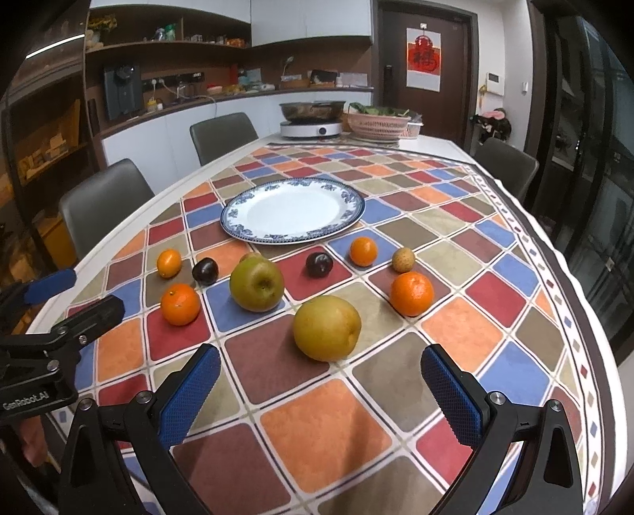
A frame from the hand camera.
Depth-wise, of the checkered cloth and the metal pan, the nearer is the checkered cloth.
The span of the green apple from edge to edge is 49 mm.
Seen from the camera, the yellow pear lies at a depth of 157 mm.
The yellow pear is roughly 47 mm across.
